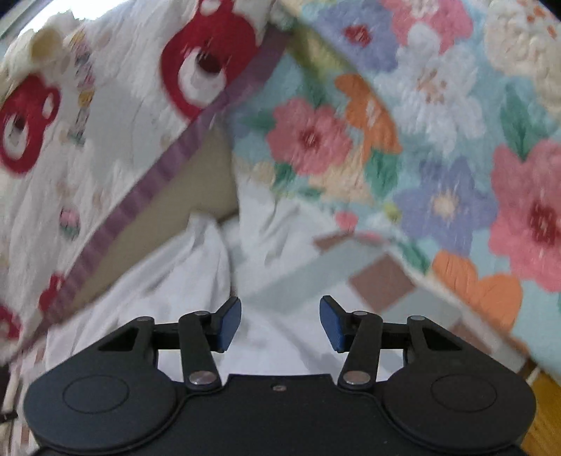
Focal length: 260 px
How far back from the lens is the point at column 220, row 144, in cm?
about 47.5 cm
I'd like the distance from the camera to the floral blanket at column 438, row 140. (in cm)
about 27.7 cm
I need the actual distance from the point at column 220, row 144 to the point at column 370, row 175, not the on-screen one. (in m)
about 0.287 m
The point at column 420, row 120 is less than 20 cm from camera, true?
no
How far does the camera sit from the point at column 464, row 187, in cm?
about 26.1 cm
